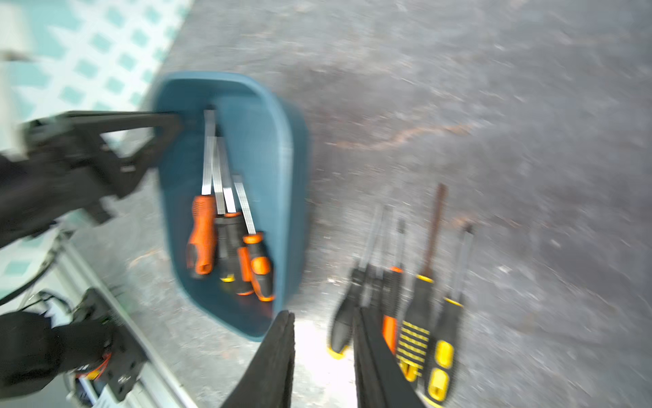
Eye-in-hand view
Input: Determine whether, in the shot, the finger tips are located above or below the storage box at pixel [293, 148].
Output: In the shot, the finger tips are below the storage box at pixel [293, 148].
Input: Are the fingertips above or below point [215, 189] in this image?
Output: The fingertips appear below point [215, 189] in the image.
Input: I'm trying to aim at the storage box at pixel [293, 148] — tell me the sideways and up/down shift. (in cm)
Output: Jog 2.3 centimeters left and 4.2 centimeters up.
